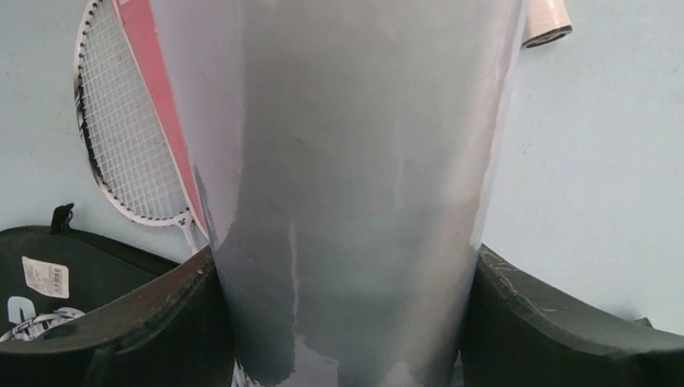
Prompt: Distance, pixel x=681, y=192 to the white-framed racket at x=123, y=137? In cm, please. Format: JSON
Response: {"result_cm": 45.2}

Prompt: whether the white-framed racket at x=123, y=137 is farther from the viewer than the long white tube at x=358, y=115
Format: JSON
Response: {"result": true}

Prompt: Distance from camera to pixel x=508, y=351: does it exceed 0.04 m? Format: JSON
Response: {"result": true}

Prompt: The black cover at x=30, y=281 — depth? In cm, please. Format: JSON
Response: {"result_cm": 49.9}

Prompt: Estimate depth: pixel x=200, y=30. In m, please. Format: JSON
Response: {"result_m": 0.064}

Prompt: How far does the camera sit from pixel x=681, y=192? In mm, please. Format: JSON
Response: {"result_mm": 276}

